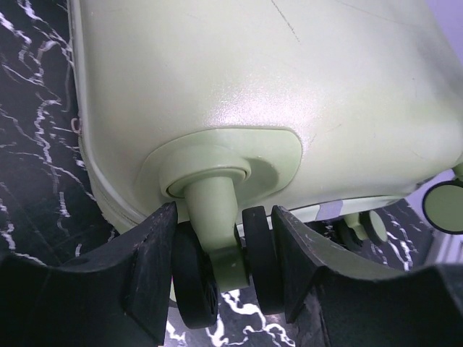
<question>In a horizontally flipped copy of this photo, is the caster wheel at column 195, row 285 to the left or right of the small wheel at column 373, row 225?
A: left B: right</question>
<answer>B</answer>
<question>Were the small wheel at column 373, row 225 exchanged with an item placed at the very middle of the picture, in which direction, left or right, would the small wheel at column 373, row 225 be carried?
A: left B: right</question>
<answer>A</answer>
<question>Is the claim 'the caster wheel at column 195, row 285 is nearer the camera than the small wheel at column 373, row 225' false?
A: no B: yes</question>
<answer>A</answer>
